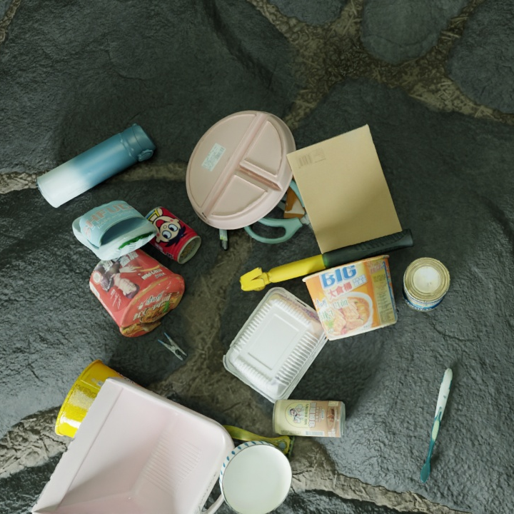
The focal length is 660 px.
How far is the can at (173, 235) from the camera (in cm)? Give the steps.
Opposite edges: (146, 215), (196, 253)
Actual span across the line of sight ≈ 11.2 cm
Apparent span = √((196 − 146)² + (253 − 215)²) = 63 px
Depth = focal length × actual span / apparent span = 660 × 11.2 / 63 = 117.3 cm
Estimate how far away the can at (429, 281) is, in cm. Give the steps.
Opposite edges: (426, 257), (426, 311)
Actual span across the line of sight ≈ 9.0 cm
Apparent span = 311 − 257 = 54 px
Depth = focal length × actual span / apparent span = 660 × 9.0 / 54 = 110.0 cm
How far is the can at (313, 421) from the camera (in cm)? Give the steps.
Opposite edges: (273, 417), (345, 419)
Actual span across the line of sight ≈ 12.0 cm
Apparent span = √((345 − 273)² + (419 − 417)²) = 72 px
Depth = focal length × actual span / apparent span = 660 × 12.0 / 72 = 110.0 cm
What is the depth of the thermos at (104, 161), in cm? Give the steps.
Opposite edges: (42, 195), (150, 137)
Actual span across the line of sight ≈ 22.7 cm
Apparent span = √((150 − 42)² + (195 − 137)²) = 123 px
Depth = focal length × actual span / apparent span = 660 × 22.7 / 123 = 121.8 cm
